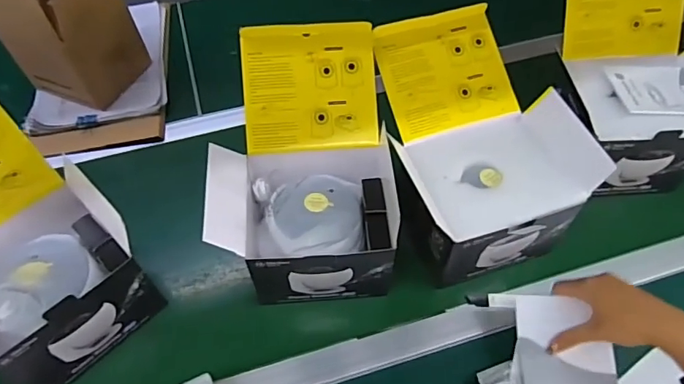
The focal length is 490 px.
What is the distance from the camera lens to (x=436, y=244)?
2.017 ft

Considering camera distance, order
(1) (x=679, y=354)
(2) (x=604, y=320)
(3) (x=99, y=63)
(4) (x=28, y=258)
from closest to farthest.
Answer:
1. (1) (x=679, y=354)
2. (2) (x=604, y=320)
3. (4) (x=28, y=258)
4. (3) (x=99, y=63)

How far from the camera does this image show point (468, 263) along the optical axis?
24.95 inches

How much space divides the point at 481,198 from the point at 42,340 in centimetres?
50.7

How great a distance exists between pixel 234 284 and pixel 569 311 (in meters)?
0.421

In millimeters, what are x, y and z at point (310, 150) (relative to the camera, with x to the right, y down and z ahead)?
(-40, -54, 630)

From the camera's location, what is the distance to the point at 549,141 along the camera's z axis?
61.5cm

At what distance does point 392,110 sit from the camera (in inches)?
24.98

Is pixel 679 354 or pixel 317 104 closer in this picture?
pixel 679 354

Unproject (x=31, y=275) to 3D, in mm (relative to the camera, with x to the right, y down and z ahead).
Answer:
(-335, 90, 531)

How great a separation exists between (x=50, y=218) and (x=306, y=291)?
319 millimetres

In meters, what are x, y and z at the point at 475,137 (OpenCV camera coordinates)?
(0.171, -0.070, 0.631)

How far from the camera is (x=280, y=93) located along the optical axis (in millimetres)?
626

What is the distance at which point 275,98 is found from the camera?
0.625 m

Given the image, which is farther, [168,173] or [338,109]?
[168,173]

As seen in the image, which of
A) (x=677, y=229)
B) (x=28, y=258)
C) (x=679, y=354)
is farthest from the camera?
(x=677, y=229)

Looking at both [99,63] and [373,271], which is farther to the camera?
[99,63]

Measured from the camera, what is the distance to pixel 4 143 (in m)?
0.573

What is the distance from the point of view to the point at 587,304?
531 millimetres

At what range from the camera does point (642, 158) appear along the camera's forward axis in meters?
0.669

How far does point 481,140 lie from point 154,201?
51.9 centimetres

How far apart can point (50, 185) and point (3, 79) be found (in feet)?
1.360

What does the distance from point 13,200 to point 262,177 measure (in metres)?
0.292
